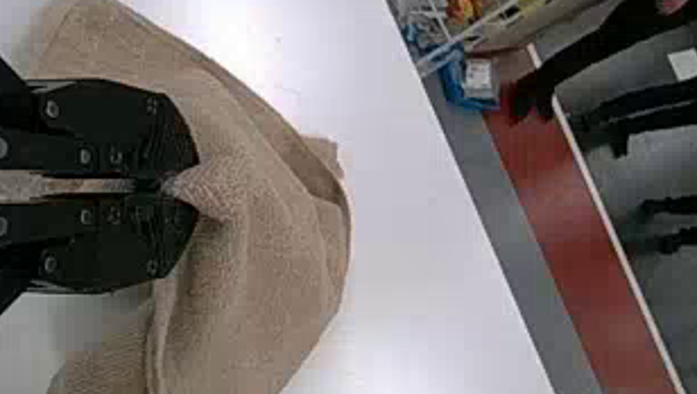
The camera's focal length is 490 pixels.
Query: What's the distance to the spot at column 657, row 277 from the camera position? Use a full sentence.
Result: From the look of it, the spot at column 657, row 277 is 3.17 m from the camera.
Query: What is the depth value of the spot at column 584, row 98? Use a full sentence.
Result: The distance between the lens and the spot at column 584, row 98 is 3.26 m.
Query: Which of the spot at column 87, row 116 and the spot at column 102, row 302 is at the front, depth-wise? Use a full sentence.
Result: Looking at the spot at column 87, row 116 and the spot at column 102, row 302, the camera sits closer to the spot at column 87, row 116.
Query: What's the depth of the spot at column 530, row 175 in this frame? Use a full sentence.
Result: The spot at column 530, row 175 appears at a camera distance of 2.50 m.
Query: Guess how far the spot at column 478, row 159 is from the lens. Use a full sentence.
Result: The estimated depth of the spot at column 478, row 159 from the camera is 2.22 m.
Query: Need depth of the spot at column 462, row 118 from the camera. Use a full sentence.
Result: Looking through the camera, the spot at column 462, row 118 is about 2.24 m away.
